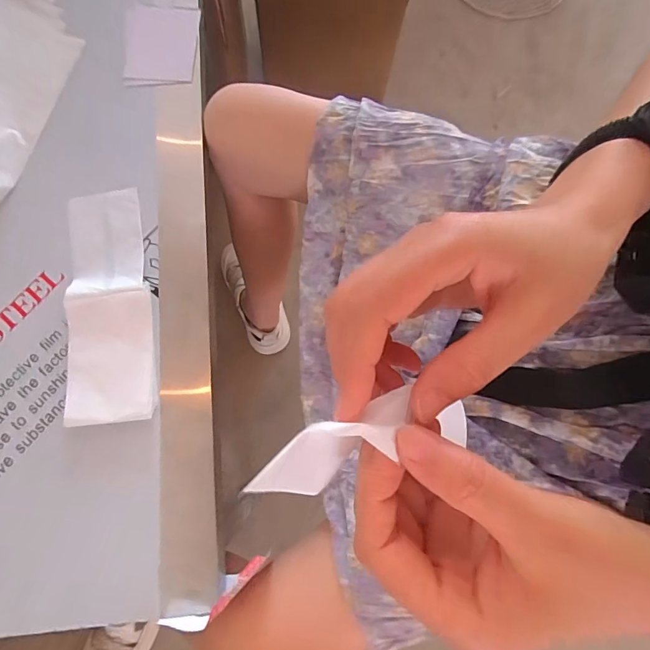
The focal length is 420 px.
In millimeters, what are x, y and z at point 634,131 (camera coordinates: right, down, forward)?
(155, -97, 210)

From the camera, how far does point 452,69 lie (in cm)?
117.7

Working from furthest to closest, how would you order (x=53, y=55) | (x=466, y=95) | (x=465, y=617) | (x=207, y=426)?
1. (x=466, y=95)
2. (x=53, y=55)
3. (x=207, y=426)
4. (x=465, y=617)

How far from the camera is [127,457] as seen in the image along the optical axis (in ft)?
1.306

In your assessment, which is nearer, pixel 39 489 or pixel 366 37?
pixel 39 489

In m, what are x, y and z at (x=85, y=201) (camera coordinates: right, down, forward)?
(-0.260, -0.134, 0.446)

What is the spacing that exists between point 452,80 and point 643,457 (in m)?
1.256

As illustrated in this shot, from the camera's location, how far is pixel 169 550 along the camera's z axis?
378 millimetres

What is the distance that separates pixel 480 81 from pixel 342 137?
103.8 cm

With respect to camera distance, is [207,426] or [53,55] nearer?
[207,426]

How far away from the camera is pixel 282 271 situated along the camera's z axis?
2.222 feet

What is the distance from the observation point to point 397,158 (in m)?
0.381

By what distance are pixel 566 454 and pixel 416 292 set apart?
0.246 m

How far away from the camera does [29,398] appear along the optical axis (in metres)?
0.406

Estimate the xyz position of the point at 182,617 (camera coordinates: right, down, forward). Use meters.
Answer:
(-0.122, 0.250, 0.361)

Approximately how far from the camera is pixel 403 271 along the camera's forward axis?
0.500ft

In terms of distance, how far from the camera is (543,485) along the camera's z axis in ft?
1.046

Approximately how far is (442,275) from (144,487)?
1.191 ft

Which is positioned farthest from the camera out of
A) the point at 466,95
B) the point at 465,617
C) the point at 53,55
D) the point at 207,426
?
the point at 466,95

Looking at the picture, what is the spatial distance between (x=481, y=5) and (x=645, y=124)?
1.342m

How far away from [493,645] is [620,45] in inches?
61.65

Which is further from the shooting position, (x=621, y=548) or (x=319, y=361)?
(x=319, y=361)

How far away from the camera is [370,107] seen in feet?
1.321
